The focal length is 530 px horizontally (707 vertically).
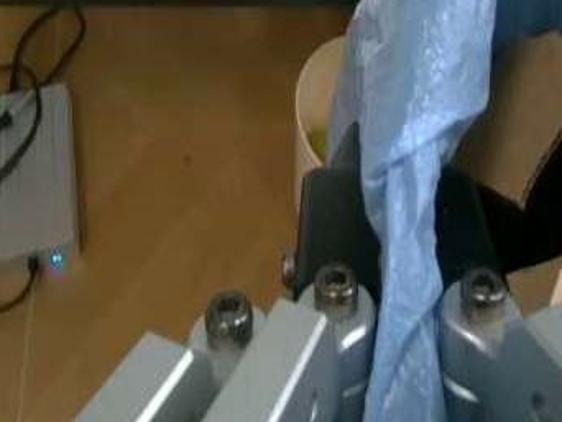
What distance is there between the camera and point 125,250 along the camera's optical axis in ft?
3.16

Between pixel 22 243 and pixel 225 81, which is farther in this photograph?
pixel 225 81

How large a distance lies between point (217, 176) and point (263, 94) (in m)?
0.17

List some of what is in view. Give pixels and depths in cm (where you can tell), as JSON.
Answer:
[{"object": "crinkly light-blue bag", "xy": [429, 86]}, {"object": "power brick", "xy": [33, 166], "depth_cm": 95.4}]

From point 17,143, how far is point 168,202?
263mm

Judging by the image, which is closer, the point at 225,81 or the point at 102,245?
the point at 102,245

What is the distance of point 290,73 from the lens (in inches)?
44.05

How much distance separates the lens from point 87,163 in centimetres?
100.9

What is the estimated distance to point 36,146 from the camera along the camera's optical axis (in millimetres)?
966

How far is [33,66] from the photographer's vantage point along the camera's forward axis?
106.5cm

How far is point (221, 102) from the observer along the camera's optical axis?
1080mm

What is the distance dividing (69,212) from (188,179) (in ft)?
0.67

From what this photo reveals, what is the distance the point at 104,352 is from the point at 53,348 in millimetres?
77

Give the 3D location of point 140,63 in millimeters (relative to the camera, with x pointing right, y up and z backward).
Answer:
(-280, 225, -1093)

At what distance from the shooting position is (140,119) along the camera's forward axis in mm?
1051

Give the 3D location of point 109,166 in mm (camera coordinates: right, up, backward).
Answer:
(-311, 63, -1012)

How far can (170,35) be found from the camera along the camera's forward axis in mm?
1123
